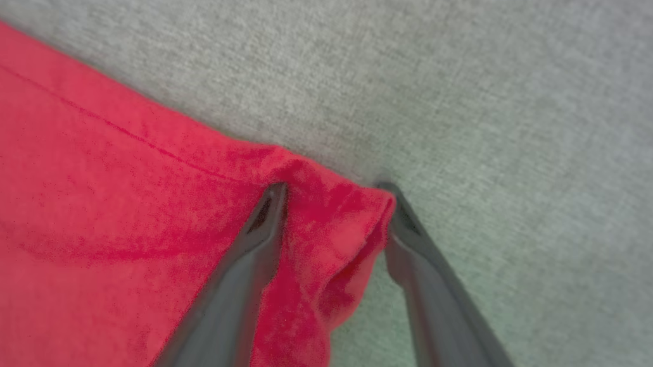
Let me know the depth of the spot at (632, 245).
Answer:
Depth: 103 mm.
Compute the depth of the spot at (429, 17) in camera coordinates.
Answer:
Roughly 85 mm from the viewpoint.
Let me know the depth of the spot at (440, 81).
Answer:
About 89 mm from the camera.
